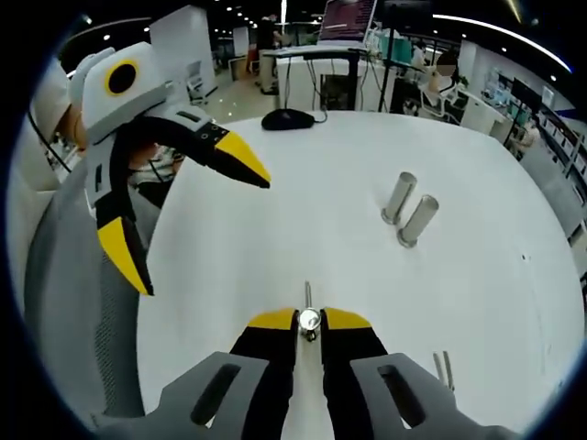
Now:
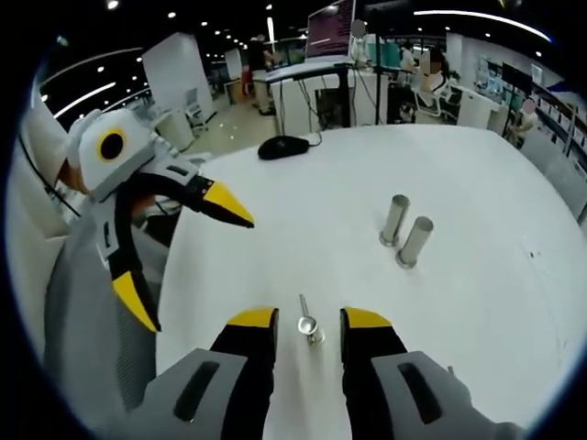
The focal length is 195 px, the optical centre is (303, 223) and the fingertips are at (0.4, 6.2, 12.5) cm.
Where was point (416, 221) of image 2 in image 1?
[422, 199]
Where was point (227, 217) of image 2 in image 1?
[238, 173]
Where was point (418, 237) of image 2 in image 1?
[422, 216]
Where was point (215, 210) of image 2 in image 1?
[225, 164]
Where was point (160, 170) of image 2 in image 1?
[170, 114]
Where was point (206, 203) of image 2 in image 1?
[217, 152]
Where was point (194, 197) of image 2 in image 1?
[204, 146]
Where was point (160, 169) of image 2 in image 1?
[169, 113]
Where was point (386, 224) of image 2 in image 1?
[390, 201]
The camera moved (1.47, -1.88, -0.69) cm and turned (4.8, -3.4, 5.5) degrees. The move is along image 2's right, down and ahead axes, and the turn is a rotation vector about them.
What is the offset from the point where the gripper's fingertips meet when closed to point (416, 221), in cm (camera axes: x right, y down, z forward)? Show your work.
In image 1: (422, 199)
Lens distortion: too large to triangulate
Estimated depth ≈ 15.9 cm
Right of the camera ≈ 10.5 cm
Down from the camera ≈ -0.2 cm
From the fingertips = (right, down, depth) - fingertips = (10.5, -0.2, 15.9) - (0.4, 6.2, 12.5) = (10.1, -6.4, 3.4) cm
Is that point where the fingertips would close? no
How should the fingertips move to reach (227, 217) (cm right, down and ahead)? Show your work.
In image 1: (238, 173)
Lens distortion: too large to triangulate
Estimated depth ≈ 14.6 cm
Right of the camera ≈ -6.0 cm
Down from the camera ≈ -0.5 cm
From the fingertips = (right, down, depth) - fingertips = (-6.0, -0.5, 14.6) - (0.4, 6.2, 12.5) = (-6.4, -6.7, 2.1) cm
Is that point where the fingertips would close? no
